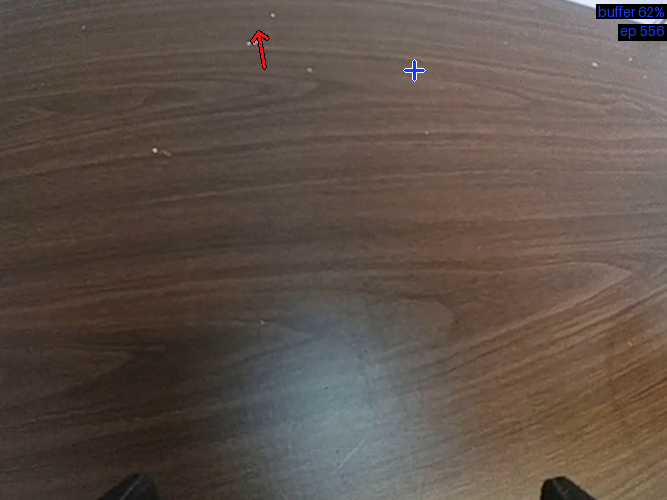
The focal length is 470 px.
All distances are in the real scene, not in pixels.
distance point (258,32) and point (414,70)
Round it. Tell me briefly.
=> My estimate is 6 inches.
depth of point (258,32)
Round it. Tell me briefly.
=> 15 inches.
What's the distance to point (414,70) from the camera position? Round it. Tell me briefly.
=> The camera is 16 inches from point (414,70).
